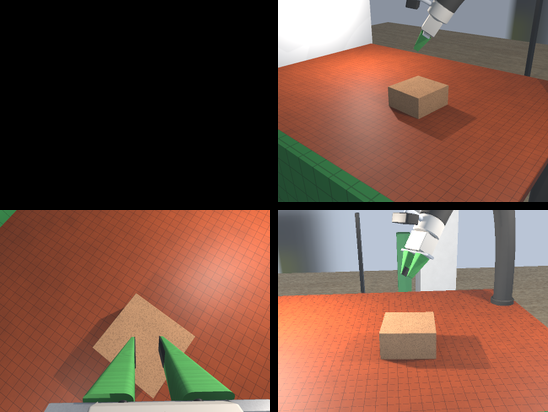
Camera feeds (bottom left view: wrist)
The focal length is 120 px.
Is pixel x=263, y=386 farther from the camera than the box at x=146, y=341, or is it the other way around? My answer is pixel x=263, y=386.
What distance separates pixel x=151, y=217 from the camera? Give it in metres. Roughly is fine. About 0.39 metres.
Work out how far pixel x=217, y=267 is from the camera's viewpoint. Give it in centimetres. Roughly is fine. Looks like 36 centimetres.
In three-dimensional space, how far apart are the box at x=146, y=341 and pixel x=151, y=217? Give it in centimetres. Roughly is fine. approx 38 centimetres
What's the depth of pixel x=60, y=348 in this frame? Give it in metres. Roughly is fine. Looks like 0.32 metres.
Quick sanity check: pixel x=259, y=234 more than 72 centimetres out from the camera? Nope
